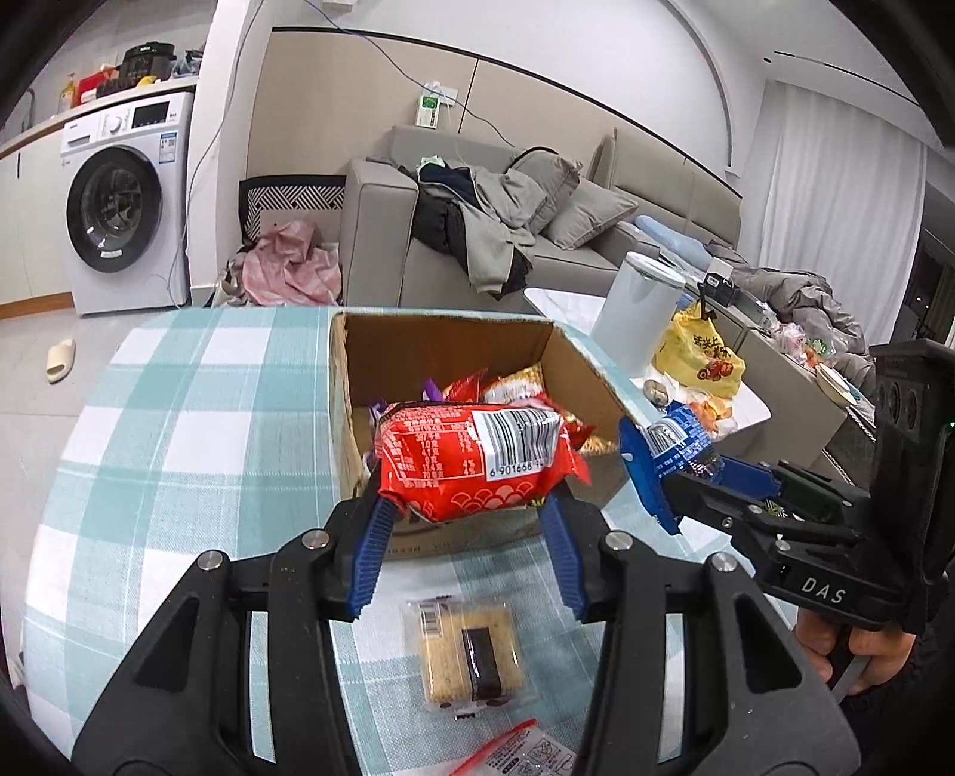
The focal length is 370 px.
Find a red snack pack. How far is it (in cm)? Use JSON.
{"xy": [472, 460], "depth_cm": 10.2}
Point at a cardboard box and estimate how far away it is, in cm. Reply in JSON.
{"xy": [454, 341], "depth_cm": 39.1}
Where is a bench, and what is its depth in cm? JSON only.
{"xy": [179, 418], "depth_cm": 33.0}
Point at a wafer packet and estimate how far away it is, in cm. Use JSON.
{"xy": [469, 657], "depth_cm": 20.8}
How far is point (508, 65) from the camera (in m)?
1.681
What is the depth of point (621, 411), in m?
0.324
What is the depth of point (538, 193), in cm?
172.5
